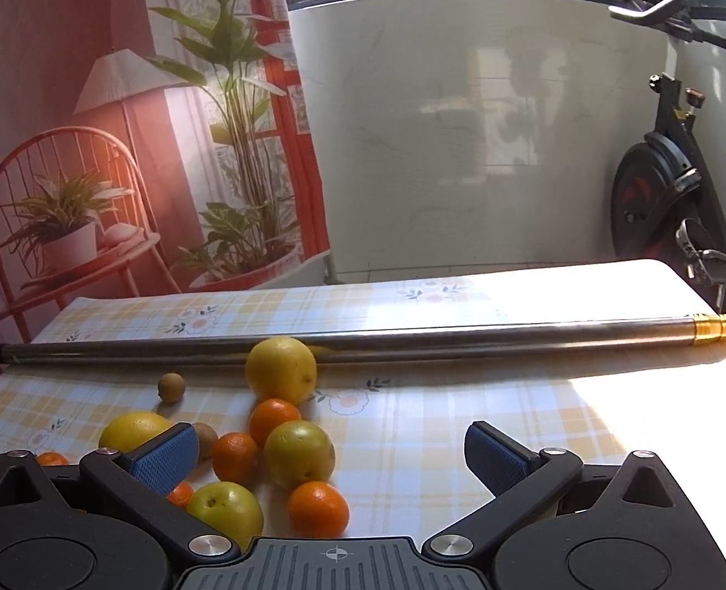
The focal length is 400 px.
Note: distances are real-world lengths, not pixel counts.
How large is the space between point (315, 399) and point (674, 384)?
0.31 metres

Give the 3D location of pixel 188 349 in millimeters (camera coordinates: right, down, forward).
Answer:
(-169, 51, 372)

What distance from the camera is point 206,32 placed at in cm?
81.8

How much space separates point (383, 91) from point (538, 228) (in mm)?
723

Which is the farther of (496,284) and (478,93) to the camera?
(478,93)

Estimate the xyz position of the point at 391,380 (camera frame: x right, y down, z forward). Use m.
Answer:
(0.024, 0.070, 0.335)

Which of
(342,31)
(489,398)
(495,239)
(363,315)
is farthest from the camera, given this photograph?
(495,239)

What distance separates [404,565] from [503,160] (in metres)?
1.42

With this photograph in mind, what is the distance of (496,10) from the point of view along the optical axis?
1026mm

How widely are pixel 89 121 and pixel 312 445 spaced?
902 millimetres

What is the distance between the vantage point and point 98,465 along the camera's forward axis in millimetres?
73

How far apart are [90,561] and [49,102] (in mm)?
997

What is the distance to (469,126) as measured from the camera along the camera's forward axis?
1.25 m

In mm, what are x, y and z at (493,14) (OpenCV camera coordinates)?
(430, -897, 1035)

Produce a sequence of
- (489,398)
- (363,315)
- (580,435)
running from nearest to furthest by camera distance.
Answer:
(580,435)
(489,398)
(363,315)

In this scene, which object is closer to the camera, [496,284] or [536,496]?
[536,496]

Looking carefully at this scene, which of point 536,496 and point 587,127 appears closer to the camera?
point 536,496

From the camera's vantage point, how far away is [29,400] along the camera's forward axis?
0.36m

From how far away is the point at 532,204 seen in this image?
4.447ft

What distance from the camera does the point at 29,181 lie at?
66.6 centimetres

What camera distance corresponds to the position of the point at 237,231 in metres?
1.07

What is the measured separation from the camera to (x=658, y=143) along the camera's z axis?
0.85 metres

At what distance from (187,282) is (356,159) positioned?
67.9 centimetres
